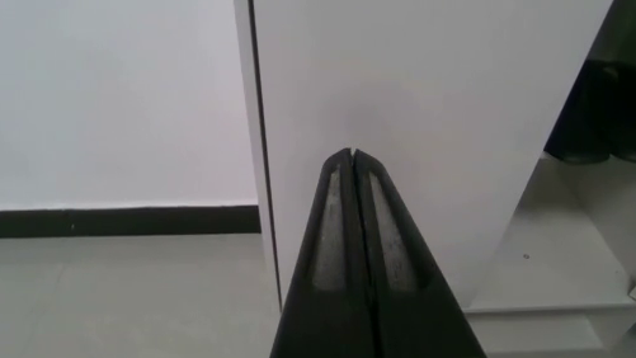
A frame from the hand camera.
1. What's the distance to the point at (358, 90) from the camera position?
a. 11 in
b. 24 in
a
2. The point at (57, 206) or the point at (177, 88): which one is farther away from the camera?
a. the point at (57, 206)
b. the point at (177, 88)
a
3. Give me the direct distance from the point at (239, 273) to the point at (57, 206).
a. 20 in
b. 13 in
b
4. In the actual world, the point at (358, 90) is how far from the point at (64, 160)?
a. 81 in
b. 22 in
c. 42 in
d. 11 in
b
